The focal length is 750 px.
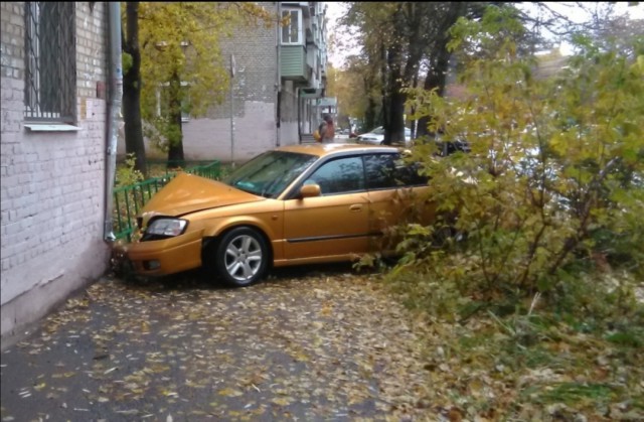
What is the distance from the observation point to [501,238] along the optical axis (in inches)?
256

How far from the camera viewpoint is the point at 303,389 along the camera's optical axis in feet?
15.3

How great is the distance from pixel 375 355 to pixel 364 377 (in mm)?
443

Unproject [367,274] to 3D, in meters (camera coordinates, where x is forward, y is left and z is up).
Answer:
(8.02, -0.49, -0.68)

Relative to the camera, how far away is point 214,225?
7027 millimetres

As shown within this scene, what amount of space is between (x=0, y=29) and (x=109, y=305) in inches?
130

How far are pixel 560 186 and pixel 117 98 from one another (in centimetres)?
355

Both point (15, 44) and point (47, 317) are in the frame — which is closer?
point (15, 44)

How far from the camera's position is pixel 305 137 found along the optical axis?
116ft

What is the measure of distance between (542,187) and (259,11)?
307 cm

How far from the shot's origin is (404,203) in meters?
7.94

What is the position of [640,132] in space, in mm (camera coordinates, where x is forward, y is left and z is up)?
(5488, -2331, 575)

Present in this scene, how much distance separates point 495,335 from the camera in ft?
18.7

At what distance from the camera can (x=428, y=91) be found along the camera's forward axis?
259 inches

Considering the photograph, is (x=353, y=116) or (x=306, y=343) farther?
(x=353, y=116)

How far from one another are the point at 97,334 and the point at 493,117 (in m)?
3.45

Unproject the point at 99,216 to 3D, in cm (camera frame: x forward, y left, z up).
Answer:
(539, 160, -4)

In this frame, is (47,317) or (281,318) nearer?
(47,317)

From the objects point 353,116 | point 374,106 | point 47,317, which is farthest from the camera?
point 353,116

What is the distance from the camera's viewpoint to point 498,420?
4.46 m

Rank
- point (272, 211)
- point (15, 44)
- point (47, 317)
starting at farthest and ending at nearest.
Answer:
point (272, 211), point (47, 317), point (15, 44)

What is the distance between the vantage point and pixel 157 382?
448 cm

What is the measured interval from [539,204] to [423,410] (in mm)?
2414
